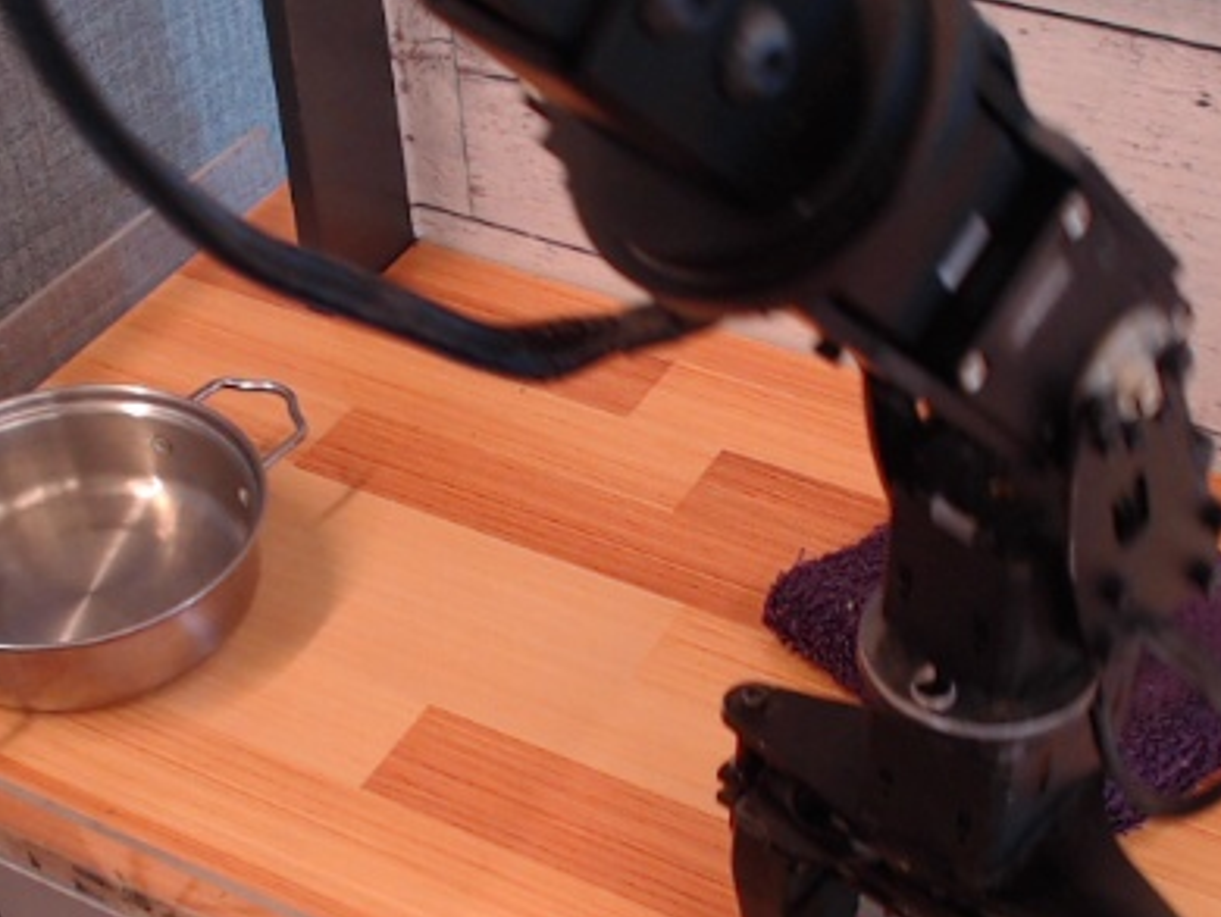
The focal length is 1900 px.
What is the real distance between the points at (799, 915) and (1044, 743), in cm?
8.1
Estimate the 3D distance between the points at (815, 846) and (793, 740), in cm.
2.4
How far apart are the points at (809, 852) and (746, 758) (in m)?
0.02
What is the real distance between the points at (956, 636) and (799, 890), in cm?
9.2
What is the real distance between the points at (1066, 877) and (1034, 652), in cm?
5.7
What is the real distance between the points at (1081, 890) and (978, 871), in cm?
1.9
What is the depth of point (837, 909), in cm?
39.4
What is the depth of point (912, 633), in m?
0.31
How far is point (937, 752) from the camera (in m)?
0.32
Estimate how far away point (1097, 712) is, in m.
0.33
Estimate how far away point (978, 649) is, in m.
0.29
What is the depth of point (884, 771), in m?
0.33
